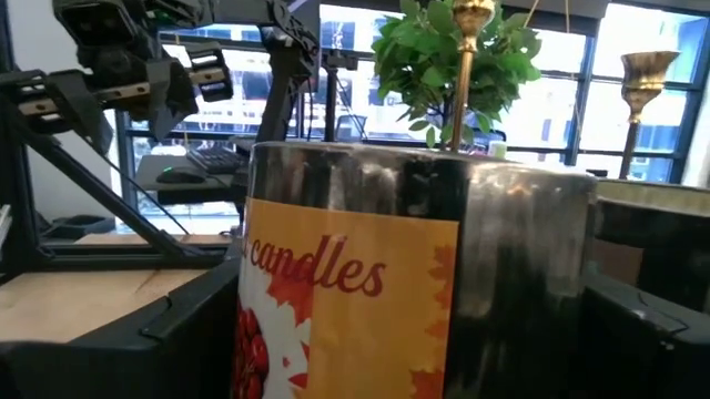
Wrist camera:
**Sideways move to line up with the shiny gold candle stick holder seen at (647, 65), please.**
right by 17.2 cm

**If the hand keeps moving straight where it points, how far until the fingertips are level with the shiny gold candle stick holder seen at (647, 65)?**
about 14.8 cm

